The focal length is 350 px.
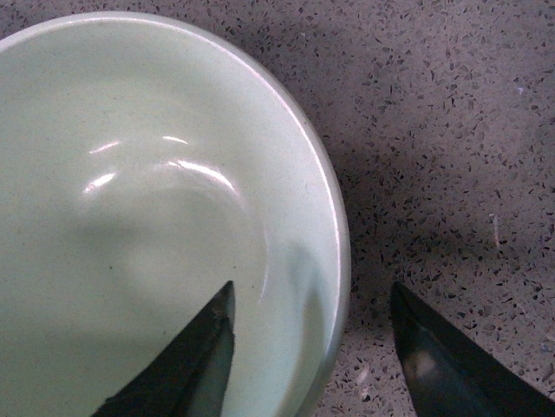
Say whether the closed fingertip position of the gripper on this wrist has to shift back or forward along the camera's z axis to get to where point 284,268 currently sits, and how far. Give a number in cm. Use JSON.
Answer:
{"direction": "forward", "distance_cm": 1.9}

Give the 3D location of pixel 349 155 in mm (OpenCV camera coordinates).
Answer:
(27, -22, 131)

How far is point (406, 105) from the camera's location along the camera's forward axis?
0.13 meters

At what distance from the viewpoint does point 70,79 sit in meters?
0.10

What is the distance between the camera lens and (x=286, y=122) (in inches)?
3.24

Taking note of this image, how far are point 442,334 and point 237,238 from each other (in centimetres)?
7.8

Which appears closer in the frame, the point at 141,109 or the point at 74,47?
the point at 74,47

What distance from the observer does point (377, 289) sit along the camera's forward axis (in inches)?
4.95

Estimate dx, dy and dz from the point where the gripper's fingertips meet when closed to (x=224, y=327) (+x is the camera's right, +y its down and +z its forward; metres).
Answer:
(-0.020, 0.004, -0.021)

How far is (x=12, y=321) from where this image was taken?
0.12 meters

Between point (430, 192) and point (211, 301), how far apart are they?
8.8 cm

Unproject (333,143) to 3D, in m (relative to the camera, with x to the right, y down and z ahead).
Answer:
(0.021, -0.026, 0.132)

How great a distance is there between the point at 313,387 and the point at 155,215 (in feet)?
0.29

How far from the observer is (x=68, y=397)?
11.6 centimetres

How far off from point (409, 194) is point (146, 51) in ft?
0.32

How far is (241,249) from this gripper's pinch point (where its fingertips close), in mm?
39

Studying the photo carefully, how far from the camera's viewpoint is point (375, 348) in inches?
4.88

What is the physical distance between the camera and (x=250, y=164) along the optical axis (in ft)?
0.39

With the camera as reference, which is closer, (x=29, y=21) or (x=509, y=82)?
(x=509, y=82)

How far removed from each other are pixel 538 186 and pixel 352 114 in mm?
71

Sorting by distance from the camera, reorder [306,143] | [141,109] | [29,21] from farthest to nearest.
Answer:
[29,21]
[141,109]
[306,143]

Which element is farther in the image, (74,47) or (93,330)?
(93,330)

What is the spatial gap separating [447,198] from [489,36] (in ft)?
0.21

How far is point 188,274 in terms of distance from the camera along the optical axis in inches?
5.24

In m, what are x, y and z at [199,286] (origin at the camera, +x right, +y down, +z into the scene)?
(-0.030, 0.028, 0.132)

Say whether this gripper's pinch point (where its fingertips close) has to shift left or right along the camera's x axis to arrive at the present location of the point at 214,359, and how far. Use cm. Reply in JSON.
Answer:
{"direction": "left", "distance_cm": 2.1}

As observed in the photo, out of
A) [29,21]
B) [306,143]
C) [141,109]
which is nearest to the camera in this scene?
[306,143]
